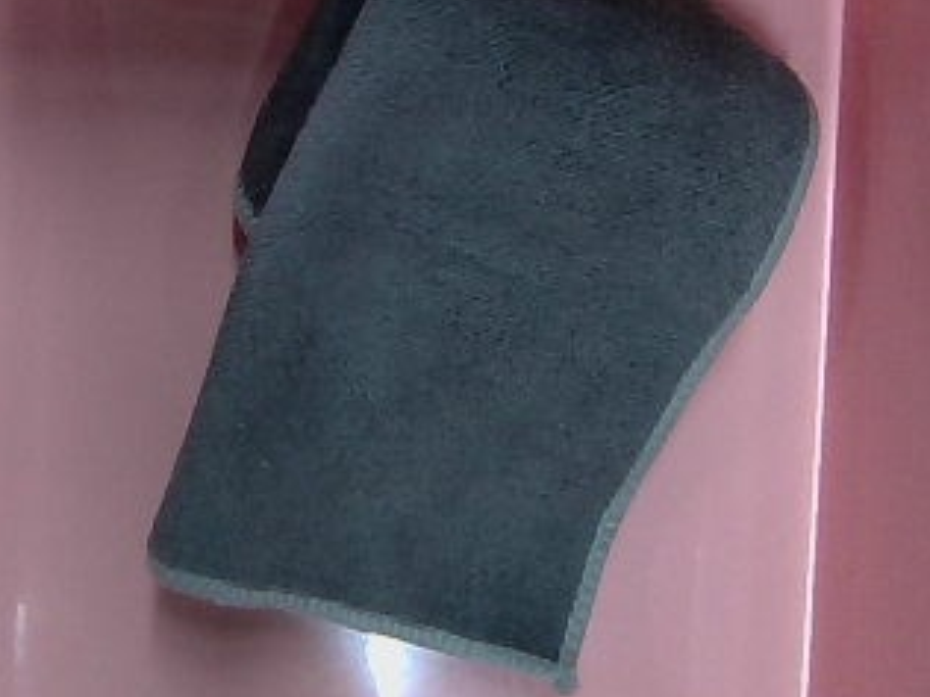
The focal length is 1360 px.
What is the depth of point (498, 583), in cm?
32.0
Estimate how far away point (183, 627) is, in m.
0.35
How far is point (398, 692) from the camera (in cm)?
34.8
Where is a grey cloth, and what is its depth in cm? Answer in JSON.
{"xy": [528, 166], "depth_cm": 30.5}
